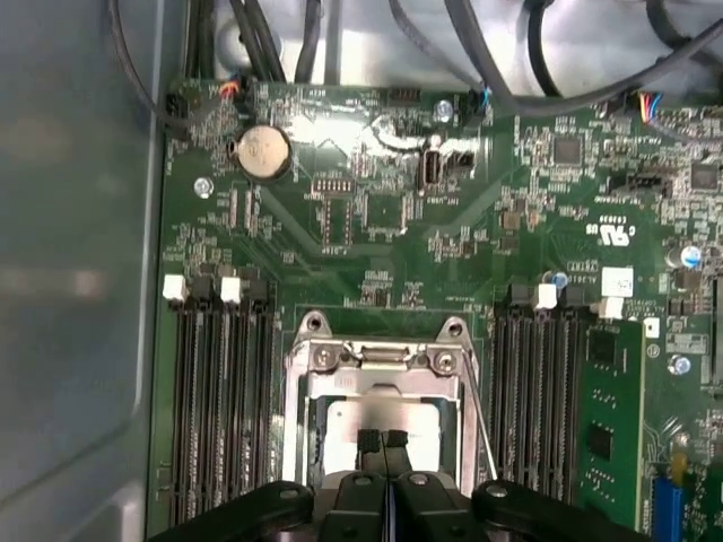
| real distance the lever rod near 480,427 to the surface at 719,400 | 99 mm. |
| real distance the surface at 360,433 to the cpu near 427,427 | 26 mm. |
| measured depth of the cpu near 427,427 | 169 mm. |
| farther from viewpoint the surface at 255,309 vs the surface at 398,482 | The surface at 255,309. |
| depth difference (the surface at 360,433 farther than the surface at 307,521) | 61 mm. |
| the lever rod near 480,427 camera distance | 176 mm. |
| the surface at 502,379 depth (from camera) | 177 mm. |
